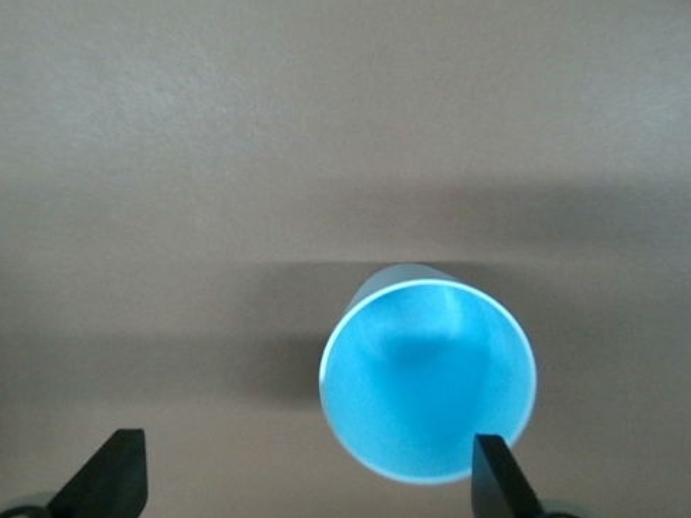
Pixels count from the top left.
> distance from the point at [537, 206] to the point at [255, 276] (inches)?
5.6 inches
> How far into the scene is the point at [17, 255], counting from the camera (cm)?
27.6 centimeters
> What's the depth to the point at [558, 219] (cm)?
26.8 centimeters
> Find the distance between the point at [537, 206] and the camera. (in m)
0.267 meters
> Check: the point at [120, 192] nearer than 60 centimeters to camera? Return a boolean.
true
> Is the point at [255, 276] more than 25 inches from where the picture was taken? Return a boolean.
false
